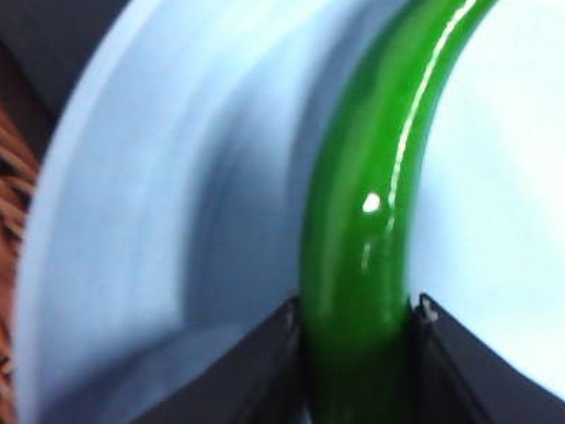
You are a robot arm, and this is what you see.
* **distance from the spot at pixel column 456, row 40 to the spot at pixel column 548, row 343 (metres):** 0.093
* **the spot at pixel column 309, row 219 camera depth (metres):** 0.122
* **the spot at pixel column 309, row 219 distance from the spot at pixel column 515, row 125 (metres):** 0.079
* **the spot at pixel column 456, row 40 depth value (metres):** 0.124
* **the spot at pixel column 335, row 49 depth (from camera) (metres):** 0.147
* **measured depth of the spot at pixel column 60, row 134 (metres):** 0.119
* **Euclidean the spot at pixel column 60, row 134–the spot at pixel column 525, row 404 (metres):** 0.089
